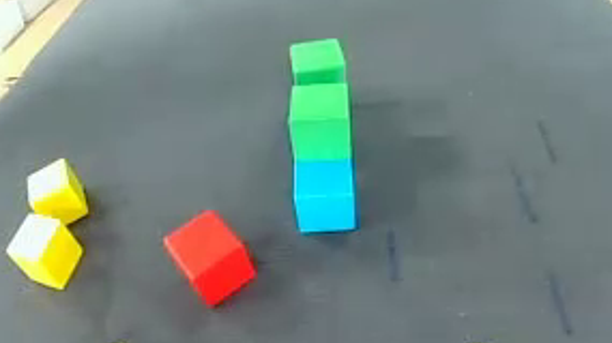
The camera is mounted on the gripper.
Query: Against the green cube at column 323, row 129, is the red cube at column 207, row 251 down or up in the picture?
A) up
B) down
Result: B)
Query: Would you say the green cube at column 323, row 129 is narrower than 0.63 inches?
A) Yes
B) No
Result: B)
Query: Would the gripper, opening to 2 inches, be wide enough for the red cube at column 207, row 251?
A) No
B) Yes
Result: B)
